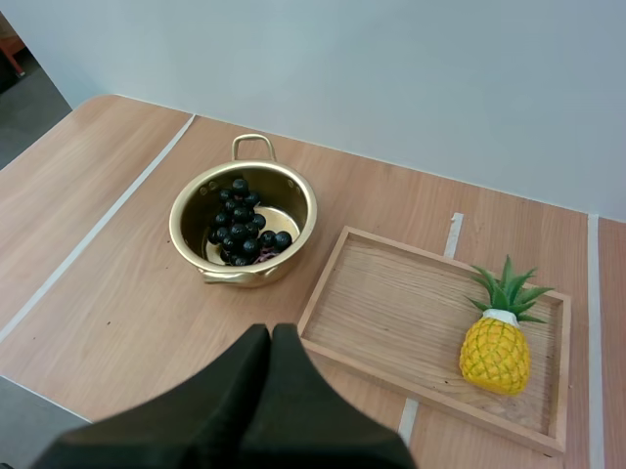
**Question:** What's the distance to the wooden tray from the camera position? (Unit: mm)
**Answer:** 411

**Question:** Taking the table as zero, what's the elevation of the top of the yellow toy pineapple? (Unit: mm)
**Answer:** 68

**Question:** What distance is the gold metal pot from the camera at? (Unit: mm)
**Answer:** 481

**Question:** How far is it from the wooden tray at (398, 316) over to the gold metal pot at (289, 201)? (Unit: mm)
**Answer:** 193

